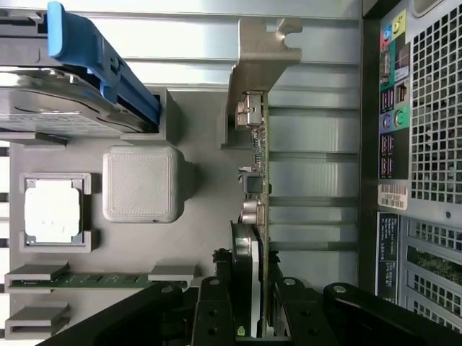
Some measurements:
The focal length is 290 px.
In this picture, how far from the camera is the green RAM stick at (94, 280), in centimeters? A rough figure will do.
About 22 cm.
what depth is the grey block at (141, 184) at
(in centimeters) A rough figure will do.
It's about 10 cm away.
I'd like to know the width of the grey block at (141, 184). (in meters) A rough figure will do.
That'd be about 0.03 m.
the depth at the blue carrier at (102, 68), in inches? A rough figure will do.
The camera is 4 in from the blue carrier at (102, 68).
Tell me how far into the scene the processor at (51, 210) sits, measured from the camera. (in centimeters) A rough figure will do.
22 cm, roughly.
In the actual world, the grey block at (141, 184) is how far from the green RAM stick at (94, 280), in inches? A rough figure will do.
roughly 6 in
